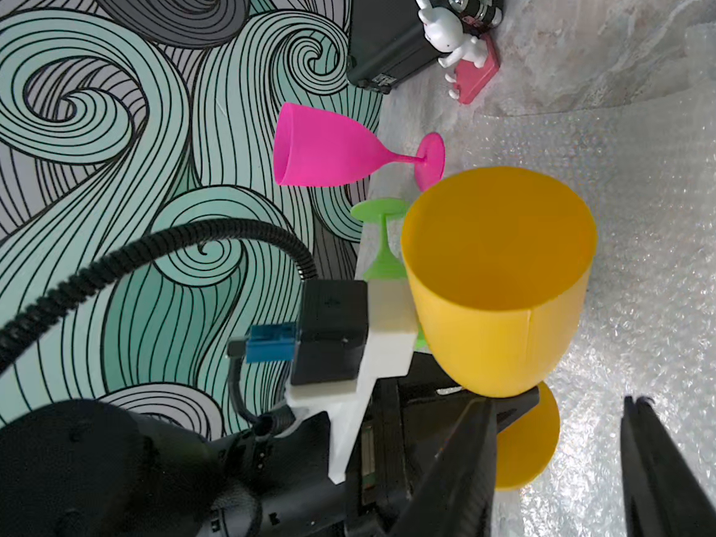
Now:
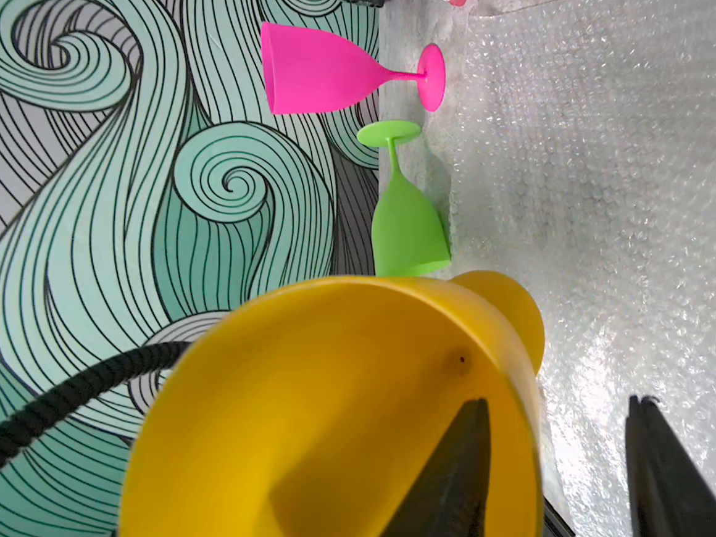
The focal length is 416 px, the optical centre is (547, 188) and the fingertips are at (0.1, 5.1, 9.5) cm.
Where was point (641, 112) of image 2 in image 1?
[629, 215]
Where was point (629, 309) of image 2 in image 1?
[611, 395]
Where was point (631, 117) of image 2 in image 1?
[621, 219]
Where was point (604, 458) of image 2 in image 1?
out of view
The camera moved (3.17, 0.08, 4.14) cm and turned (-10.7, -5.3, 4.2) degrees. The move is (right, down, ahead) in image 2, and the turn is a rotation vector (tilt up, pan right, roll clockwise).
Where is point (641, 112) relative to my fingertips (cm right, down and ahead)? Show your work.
In image 1: (629, 215)
Lens distortion: small
Without the rotation = (629, 215) rotated by (10.7, 5.3, -4.2) degrees = (670, 129)
Shift in x = 670 - 641 = 29 px
Pixels from centre = 670 - 547 = 123 px
Depth = (focal length × move right - pixels from centre × move ahead) / shift = (416 × 3.17 - 123 × 4.14) / 29 = (1318.72 - 509.22) / 29 = 809.5 / 29 = 27.9 cm
Right of the camera ≈ 6.3 cm
Down from the camera ≈ -4.8 cm
From the fingertips = (right, down, depth) - fingertips = (6.3, -4.8, 27.9) - (0.1, 5.1, 9.5) = (6.2, -9.9, 18.4) cm
Between the fingers? no
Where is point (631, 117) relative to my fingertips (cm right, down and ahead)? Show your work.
In image 1: (621, 219)
Lens distortion: small
Without the rotation = (621, 219) rotated by (10.7, 5.3, -4.2) degrees = (661, 134)
Shift in x = 661 - 631 = 30 px
Pixels from centre = 661 - 547 = 114 px
Depth = (focal length × move right - pixels from centre × move ahead) / shift = (416 × 3.17 - 114 × 4.14) / 30 = (1318.72 - 471.96) / 30 = 846.76 / 30 = 28.2 cm
Right of the camera ≈ 5.7 cm
Down from the camera ≈ -4.5 cm
From the fingertips = (right, down, depth) - fingertips = (5.7, -4.5, 28.2) - (0.1, 5.1, 9.5) = (5.6, -9.6, 18.7) cm
Between the fingers? no
